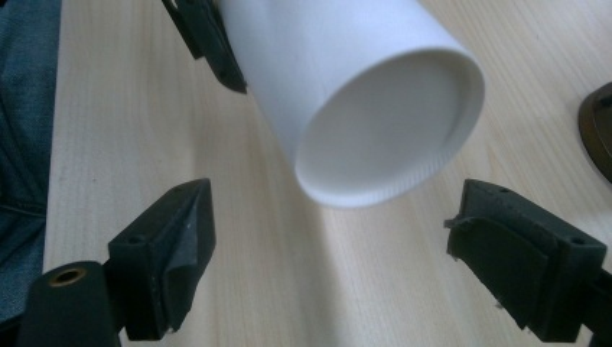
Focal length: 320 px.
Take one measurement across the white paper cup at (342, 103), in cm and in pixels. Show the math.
Physical size ~ 6.2 cm
Endpoints: (259, 103), (481, 103)
Size in pixels = 481 - 259 = 222 px
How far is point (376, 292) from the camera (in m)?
0.16
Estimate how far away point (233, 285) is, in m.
0.15
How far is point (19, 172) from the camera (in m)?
0.23
